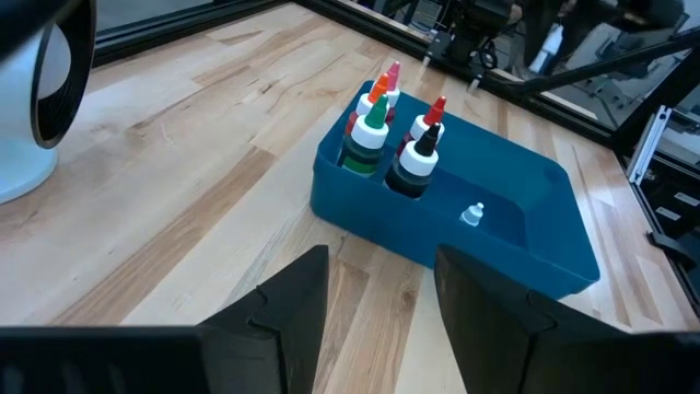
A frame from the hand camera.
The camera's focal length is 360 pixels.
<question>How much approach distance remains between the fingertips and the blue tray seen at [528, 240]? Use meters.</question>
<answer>Around 0.265 metres</answer>
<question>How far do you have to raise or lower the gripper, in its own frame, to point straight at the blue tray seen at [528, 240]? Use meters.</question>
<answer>0.124 metres down</answer>
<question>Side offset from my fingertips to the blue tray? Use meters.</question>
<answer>0.189 metres right</answer>
